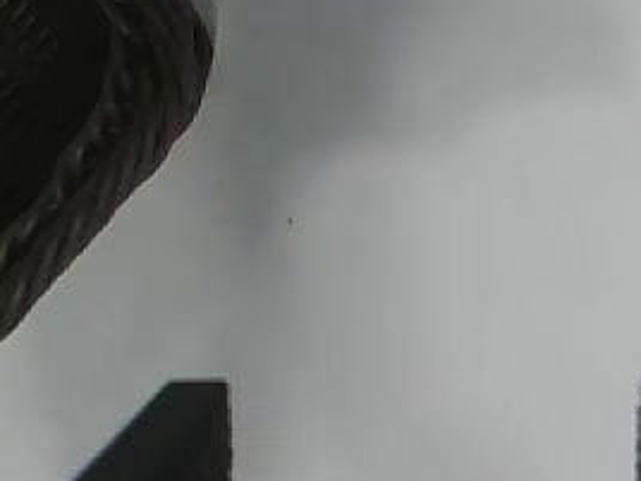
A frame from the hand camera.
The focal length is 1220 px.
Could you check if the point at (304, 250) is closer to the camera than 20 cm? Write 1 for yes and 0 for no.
0
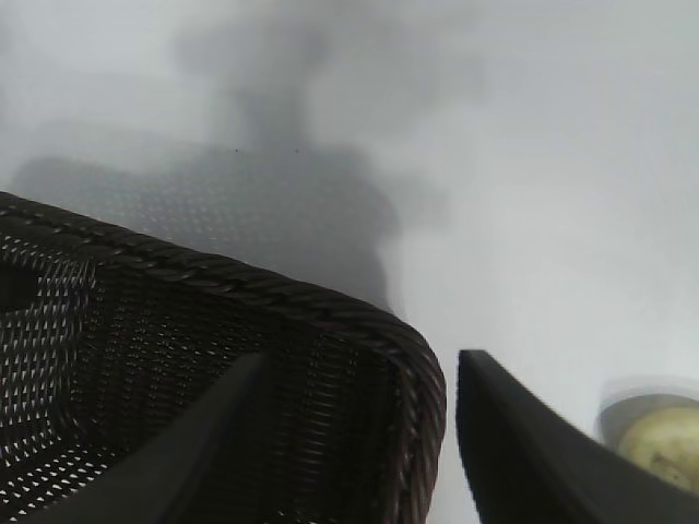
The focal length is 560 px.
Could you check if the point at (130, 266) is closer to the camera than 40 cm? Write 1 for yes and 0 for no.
1
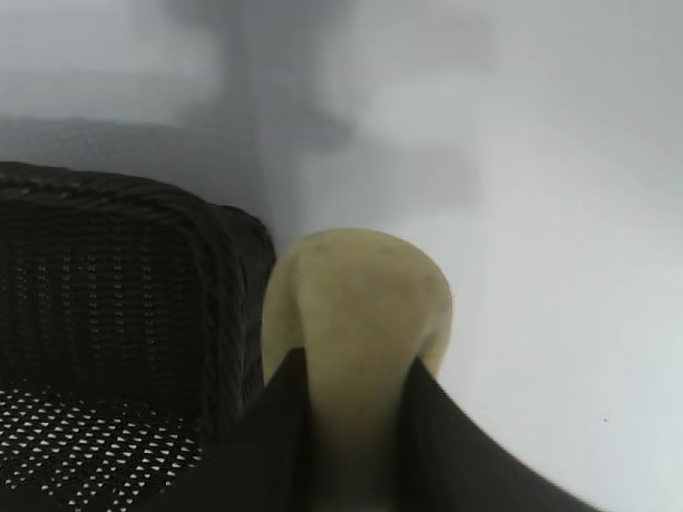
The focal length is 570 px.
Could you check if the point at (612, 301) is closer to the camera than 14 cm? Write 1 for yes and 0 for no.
0
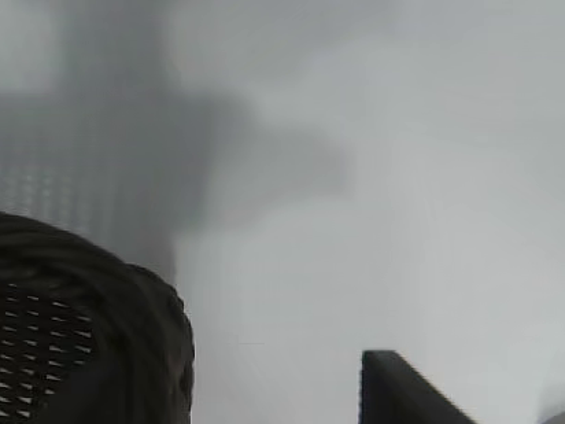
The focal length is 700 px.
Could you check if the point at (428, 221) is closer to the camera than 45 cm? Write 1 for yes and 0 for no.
1
